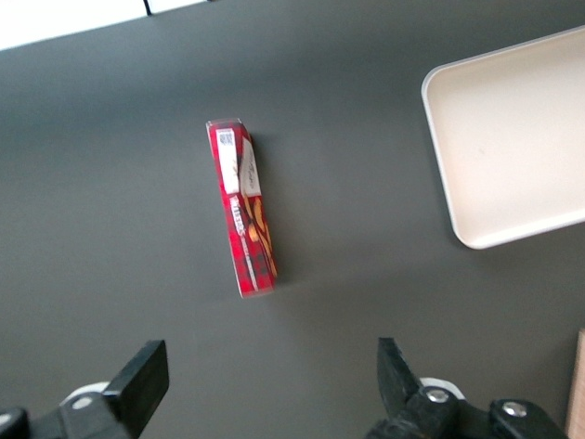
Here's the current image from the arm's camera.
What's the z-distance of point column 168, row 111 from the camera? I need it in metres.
0.527m.
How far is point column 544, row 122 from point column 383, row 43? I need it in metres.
0.263m.
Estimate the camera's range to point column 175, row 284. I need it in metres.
0.548m.
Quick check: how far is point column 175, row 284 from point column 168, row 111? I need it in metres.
0.257m.
